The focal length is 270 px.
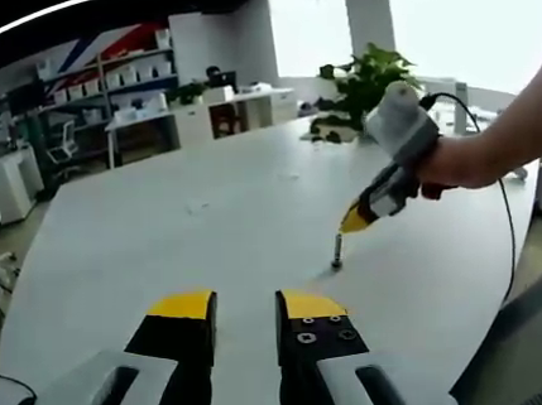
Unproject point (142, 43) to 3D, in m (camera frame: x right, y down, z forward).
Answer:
(-2.642, -3.295, 4.374)

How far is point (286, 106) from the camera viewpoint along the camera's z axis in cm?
330.7

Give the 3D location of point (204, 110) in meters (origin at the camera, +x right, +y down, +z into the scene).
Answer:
(-0.781, -1.084, 2.951)

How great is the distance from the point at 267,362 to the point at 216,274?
17.8 centimetres

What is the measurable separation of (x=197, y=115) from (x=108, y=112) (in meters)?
2.940

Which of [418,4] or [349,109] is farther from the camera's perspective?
[418,4]

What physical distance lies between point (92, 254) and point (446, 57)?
2750mm

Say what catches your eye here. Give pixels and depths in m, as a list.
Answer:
- plant (365, 80): 0.856 m
- stud (336, 250): 0.375 m

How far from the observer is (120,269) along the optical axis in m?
0.419

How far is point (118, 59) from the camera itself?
4.171 meters

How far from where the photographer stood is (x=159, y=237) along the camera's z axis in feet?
1.655

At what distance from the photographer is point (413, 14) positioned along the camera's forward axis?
1817 mm

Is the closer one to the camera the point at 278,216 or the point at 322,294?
the point at 322,294

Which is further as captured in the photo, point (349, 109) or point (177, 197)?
point (349, 109)

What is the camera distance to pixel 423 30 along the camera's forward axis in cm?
182.7

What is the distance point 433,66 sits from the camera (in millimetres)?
1925

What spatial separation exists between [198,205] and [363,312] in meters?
0.449

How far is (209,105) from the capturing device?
9.854 feet
